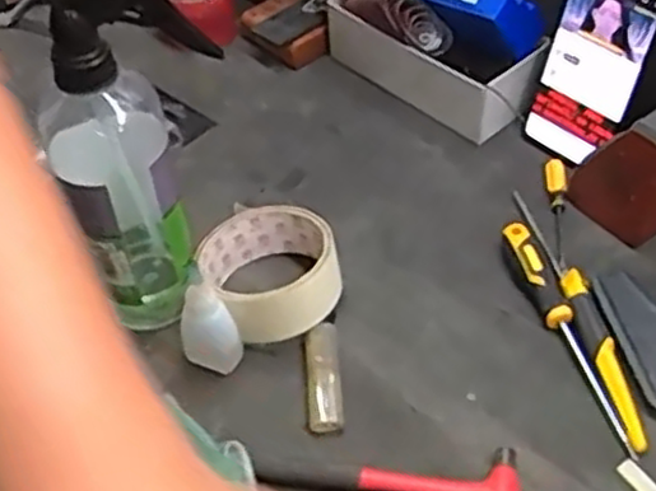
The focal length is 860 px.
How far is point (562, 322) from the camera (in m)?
0.517
